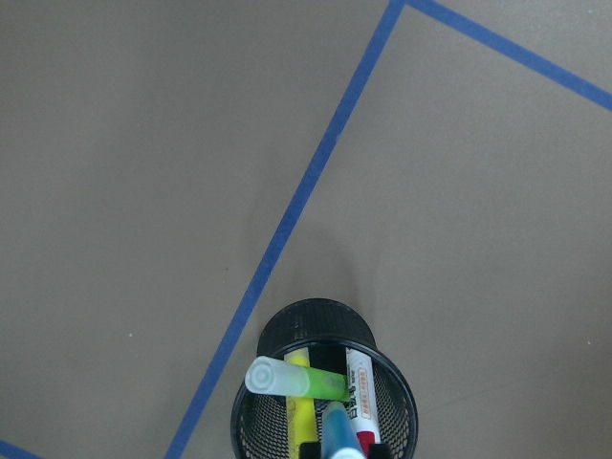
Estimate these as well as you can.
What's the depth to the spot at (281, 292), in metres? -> Somewhere near 0.317 metres.
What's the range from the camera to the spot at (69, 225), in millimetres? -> Maybe 313 millimetres.
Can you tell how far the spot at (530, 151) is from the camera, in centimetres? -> It's 31.1 centimetres away.
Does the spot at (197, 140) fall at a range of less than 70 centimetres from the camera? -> yes
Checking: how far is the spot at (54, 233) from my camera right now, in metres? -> I'd estimate 0.313 metres.
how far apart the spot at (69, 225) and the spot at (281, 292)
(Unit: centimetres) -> Around 15.8 centimetres, point to point.
